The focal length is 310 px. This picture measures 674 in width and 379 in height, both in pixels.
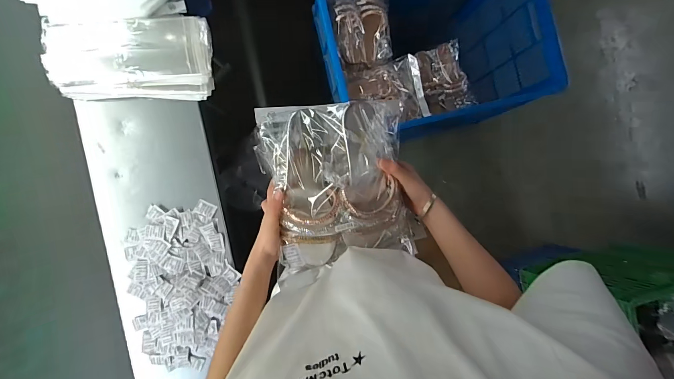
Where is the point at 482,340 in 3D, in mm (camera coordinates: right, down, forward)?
(111, 115, 239)

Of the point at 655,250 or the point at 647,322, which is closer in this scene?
the point at 647,322

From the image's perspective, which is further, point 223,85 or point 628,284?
point 223,85

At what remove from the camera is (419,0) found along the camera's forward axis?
1430 millimetres

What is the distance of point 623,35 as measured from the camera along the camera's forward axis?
1.660 m

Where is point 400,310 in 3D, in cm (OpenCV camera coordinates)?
(6.0, 11.3, 29.3)

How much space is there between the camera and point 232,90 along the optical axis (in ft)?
4.531

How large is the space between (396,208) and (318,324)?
235mm

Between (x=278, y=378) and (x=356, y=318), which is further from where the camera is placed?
(x=356, y=318)

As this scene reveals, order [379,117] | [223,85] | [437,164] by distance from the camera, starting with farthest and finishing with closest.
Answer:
[437,164], [223,85], [379,117]

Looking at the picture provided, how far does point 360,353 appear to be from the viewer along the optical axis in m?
0.273

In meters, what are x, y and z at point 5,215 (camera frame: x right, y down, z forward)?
(-0.822, 0.064, 0.775)

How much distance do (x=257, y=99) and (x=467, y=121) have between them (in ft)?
3.330

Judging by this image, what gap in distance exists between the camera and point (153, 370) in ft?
2.166

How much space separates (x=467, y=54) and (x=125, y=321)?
158.5cm

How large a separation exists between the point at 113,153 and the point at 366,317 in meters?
0.640

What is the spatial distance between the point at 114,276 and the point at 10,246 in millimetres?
363

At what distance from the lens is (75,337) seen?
2.625ft

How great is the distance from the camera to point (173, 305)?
0.641m

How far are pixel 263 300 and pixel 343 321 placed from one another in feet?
0.676

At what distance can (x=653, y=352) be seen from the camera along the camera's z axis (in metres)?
0.889

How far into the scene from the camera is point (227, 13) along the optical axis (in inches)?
51.72

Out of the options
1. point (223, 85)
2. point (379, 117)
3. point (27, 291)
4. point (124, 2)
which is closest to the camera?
point (379, 117)
